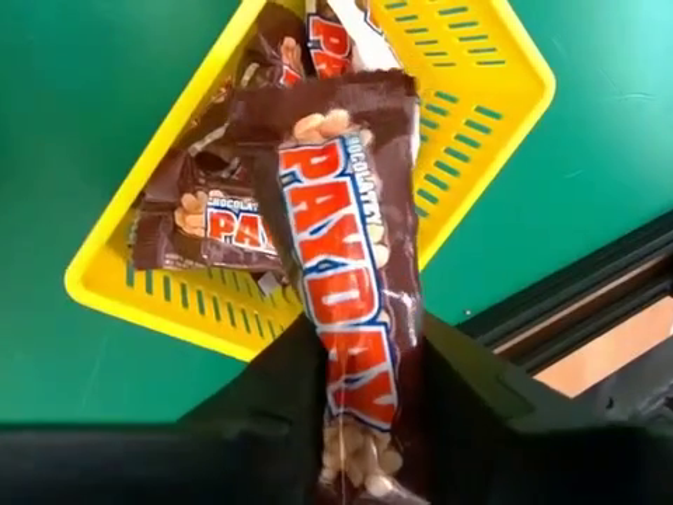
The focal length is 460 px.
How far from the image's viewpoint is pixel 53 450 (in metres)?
0.035

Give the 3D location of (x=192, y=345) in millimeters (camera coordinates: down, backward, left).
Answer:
(46, -222, 70)

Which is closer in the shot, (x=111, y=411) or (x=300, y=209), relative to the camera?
(x=300, y=209)

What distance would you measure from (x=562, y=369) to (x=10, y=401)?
396mm

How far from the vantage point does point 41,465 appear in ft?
0.115

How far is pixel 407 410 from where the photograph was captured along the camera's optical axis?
0.079 meters

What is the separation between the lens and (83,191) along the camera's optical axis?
0.170 meters

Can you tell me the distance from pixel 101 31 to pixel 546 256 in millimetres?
285

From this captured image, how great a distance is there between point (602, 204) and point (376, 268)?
297 millimetres

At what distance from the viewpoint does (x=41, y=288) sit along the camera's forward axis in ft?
0.585

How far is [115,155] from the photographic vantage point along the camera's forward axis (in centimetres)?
16.9

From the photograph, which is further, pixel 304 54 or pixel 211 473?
pixel 304 54

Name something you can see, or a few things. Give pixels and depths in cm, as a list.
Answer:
- brown bar (347, 267): 7.7 cm
- yellow tray (492, 104): 18.6 cm

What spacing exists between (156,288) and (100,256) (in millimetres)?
25

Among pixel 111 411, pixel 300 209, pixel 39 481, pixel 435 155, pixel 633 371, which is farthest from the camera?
pixel 633 371

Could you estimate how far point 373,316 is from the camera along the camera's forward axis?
0.253ft

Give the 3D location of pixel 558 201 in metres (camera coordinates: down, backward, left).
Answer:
(-0.032, -0.294, -0.141)

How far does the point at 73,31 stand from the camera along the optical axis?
147 millimetres
